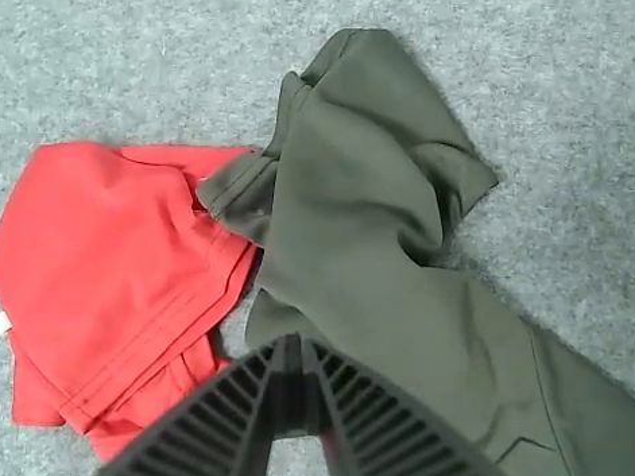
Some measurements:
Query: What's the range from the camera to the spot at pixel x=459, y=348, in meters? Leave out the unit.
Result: 0.273
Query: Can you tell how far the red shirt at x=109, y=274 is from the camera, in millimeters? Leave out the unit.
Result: 341
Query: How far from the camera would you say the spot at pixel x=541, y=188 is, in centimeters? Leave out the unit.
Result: 32.4
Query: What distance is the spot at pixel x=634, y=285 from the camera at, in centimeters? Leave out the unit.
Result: 30.1
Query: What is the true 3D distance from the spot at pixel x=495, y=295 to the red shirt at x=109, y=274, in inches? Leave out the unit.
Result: 8.2
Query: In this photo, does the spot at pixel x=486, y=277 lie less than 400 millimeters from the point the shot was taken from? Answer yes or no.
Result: Yes
